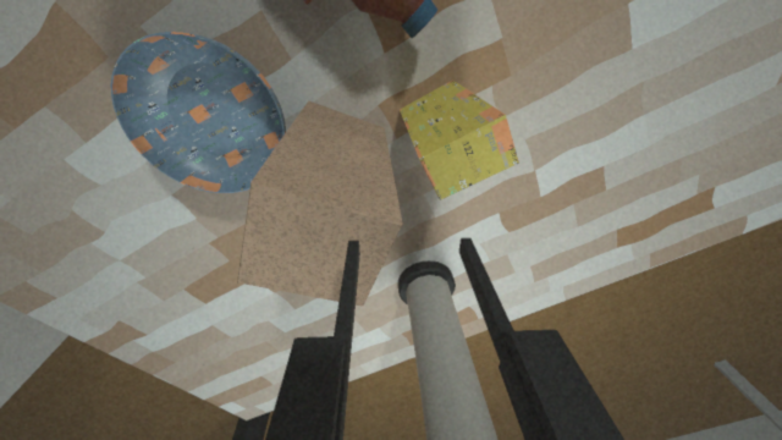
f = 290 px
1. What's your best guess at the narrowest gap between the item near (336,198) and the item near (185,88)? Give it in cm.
0.9 centimetres
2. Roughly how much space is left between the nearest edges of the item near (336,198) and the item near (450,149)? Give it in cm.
2.4 centimetres
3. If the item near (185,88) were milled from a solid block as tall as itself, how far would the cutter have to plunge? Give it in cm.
3.6 centimetres
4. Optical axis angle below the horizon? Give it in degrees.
56°
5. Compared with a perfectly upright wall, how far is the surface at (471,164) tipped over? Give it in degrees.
90°
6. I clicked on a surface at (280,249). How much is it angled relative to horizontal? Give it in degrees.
0°
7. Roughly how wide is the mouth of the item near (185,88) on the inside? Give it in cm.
14.4 centimetres
